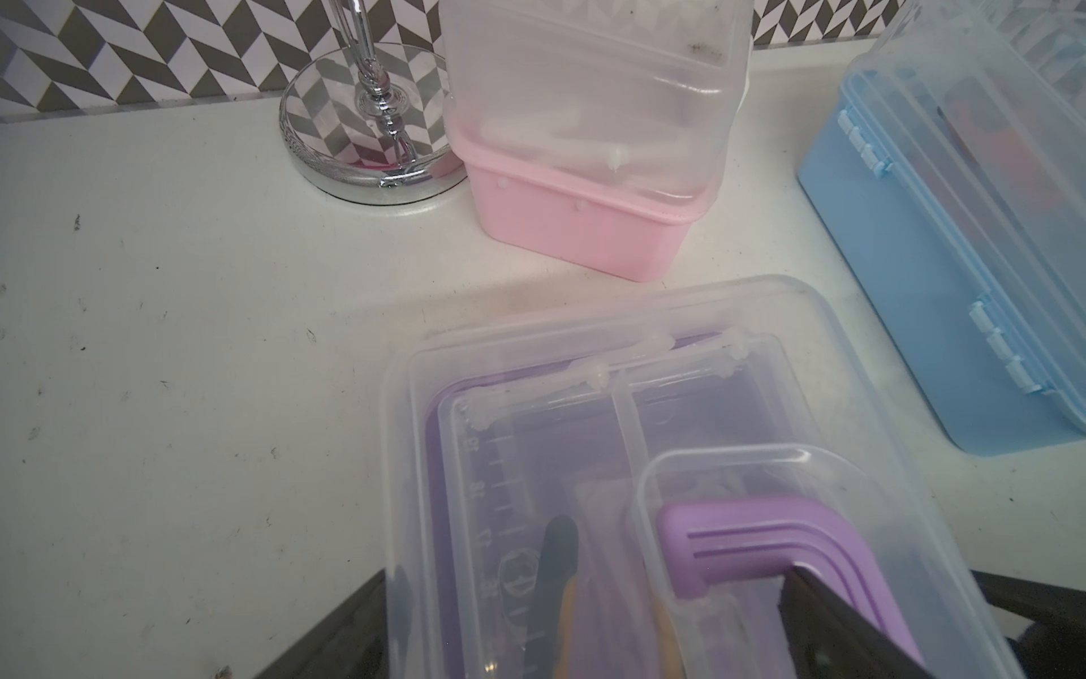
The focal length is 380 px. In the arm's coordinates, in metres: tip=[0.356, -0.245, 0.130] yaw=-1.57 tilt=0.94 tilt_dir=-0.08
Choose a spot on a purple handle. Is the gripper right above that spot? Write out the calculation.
Purple handle: at (763, 540)
Going straight down, the gripper lands at: (541, 566)
Offset right in the image ≈ 0.040 m
Offset up in the image ≈ 0.006 m
Image right, in the arm's axes = (cos(yaw), sin(yaw)) = (cos(-1.57), sin(-1.57)) = (0.001, -1.000)
Image up, in the arm's axes = (-sin(yaw), cos(yaw)) = (1.000, 0.001)
Move = offset right × image right + offset up × image up = 0.040 × (0.001, -1.000) + 0.006 × (1.000, 0.001) = (0.006, -0.040) m
Target = tip + move = (0.356, -0.245) + (0.006, -0.040) = (0.362, -0.285) m
Length of the move = √(0.006² + (-0.040)²) = 0.040 m
Lined up (within 0.02 m)? 0.040 ≥ 0.02, so no
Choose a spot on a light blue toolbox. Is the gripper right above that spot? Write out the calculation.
Light blue toolbox: at (941, 265)
Going straight down, the gripper lands at: (541, 566)
Offset right in the image ≈ 0.239 m
Offset up in the image ≈ 0.156 m
Image right, in the arm's axes = (cos(yaw), sin(yaw)) = (cos(-1.57), sin(-1.57)) = (0.001, -1.000)
Image up, in the arm's axes = (-sin(yaw), cos(yaw)) = (1.000, 0.001)
Move = offset right × image right + offset up × image up = 0.239 × (0.001, -1.000) + 0.156 × (1.000, 0.001) = (0.156, -0.239) m
Target = tip + move = (0.356, -0.245) + (0.156, -0.239) = (0.512, -0.484) m
Length of the move = √(0.156² + (-0.239)²) = 0.285 m
Lined up (within 0.02 m)? 0.285 ≥ 0.02, so no
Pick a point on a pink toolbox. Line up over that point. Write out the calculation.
Pink toolbox: at (575, 222)
Going straight down, the gripper lands at: (541, 566)
Offset right in the image ≈ 0.013 m
Offset up in the image ≈ 0.179 m
Image right, in the arm's axes = (cos(yaw), sin(yaw)) = (cos(-1.57), sin(-1.57)) = (0.001, -1.000)
Image up, in the arm's axes = (-sin(yaw), cos(yaw)) = (1.000, 0.001)
Move = offset right × image right + offset up × image up = 0.013 × (0.001, -1.000) + 0.179 × (1.000, 0.001) = (0.179, -0.013) m
Target = tip + move = (0.356, -0.245) + (0.179, -0.013) = (0.535, -0.258) m
Length of the move = √(0.179² + (-0.013)²) = 0.179 m
Lined up already (within 0.02 m)? 0.179 ≥ 0.02, so no
